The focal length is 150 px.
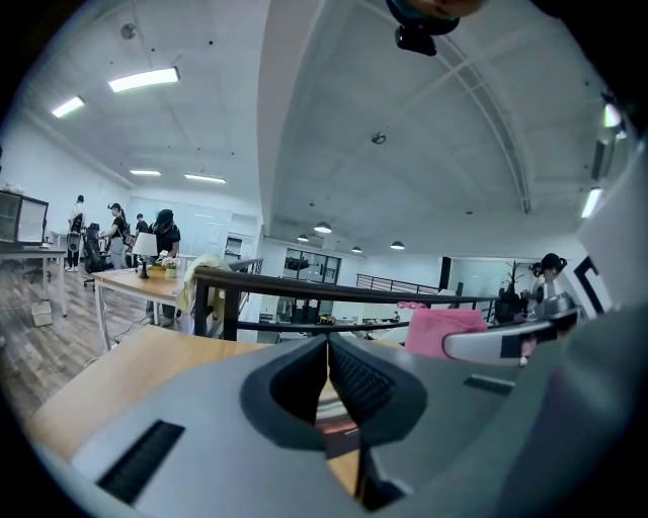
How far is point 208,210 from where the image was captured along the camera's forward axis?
4509mm

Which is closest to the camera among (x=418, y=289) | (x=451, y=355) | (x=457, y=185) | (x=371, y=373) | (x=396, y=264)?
(x=371, y=373)

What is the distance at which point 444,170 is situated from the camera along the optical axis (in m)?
2.663

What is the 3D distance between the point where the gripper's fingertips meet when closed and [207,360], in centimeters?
51.3

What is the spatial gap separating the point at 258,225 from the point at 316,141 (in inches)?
140.42

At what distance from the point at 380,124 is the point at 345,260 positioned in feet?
18.923

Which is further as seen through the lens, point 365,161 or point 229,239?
point 229,239

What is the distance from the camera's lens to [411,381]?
1.92 inches

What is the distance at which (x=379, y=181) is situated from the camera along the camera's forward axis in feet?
12.251

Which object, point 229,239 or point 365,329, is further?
point 229,239

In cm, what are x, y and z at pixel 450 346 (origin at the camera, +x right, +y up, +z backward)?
(12.7, -8.6, -11.4)

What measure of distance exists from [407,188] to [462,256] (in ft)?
12.436

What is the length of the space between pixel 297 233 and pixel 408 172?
490.2 centimetres

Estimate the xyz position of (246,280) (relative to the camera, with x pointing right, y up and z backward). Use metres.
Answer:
(-0.331, -0.088, -0.619)

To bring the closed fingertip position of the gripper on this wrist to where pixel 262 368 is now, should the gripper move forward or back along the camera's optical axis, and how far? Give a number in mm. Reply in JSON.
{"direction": "back", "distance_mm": 50}

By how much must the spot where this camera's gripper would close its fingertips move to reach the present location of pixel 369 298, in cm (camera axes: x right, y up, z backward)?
(26.0, -17.1, -74.1)

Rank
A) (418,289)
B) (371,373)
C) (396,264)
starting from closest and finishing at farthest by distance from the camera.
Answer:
(371,373)
(418,289)
(396,264)

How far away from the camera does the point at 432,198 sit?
12.555 feet

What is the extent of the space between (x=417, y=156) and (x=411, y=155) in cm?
13.4

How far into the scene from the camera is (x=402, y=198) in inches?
167.52

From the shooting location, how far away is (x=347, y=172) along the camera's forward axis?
143.34 inches

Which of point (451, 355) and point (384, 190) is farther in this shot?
point (384, 190)

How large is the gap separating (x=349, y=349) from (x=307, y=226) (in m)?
6.803

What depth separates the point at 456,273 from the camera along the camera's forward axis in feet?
16.576

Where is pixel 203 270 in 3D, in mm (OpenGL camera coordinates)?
(-511, -43, -553)

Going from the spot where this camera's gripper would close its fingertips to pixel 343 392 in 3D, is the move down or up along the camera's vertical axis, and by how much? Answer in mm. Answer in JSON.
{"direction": "down", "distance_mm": 31}

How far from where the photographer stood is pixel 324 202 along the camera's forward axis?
5437mm
